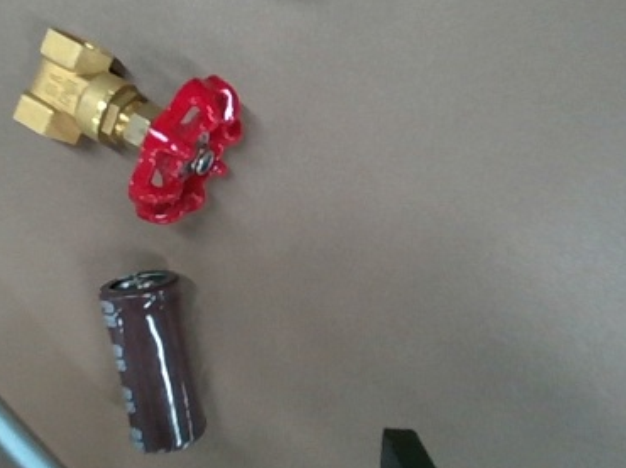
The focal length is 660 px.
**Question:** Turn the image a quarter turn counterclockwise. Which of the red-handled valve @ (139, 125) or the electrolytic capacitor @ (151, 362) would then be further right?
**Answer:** The electrolytic capacitor

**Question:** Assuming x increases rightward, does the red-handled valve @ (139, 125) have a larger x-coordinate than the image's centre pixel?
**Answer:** No

